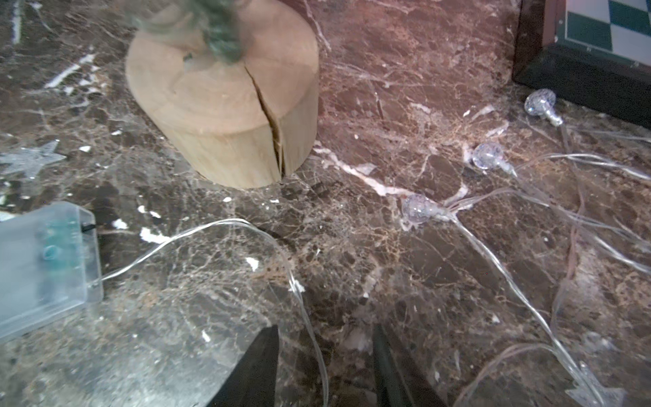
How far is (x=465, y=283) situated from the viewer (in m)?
0.131

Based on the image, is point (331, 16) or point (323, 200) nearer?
point (323, 200)

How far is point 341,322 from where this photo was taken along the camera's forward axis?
0.397ft

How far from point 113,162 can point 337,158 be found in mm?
144

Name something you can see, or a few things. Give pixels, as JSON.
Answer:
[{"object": "string light", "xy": [422, 209]}]

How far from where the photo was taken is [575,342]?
12.3 cm

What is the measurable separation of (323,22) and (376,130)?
0.114 meters

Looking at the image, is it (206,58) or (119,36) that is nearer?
(206,58)

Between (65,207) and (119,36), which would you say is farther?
(119,36)

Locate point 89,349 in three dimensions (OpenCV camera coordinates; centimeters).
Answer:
(-11.5, 6.4, 11.2)

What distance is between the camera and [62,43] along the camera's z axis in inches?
7.00

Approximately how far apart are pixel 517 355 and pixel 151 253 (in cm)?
20.5

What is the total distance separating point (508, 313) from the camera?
12.6 centimetres

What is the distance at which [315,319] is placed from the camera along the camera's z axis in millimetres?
121

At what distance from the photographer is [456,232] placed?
141mm

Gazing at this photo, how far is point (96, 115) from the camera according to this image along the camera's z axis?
15.7 cm

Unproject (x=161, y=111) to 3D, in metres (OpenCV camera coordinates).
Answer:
(-0.072, -0.040, 0.101)

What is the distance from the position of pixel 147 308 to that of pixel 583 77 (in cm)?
31.9
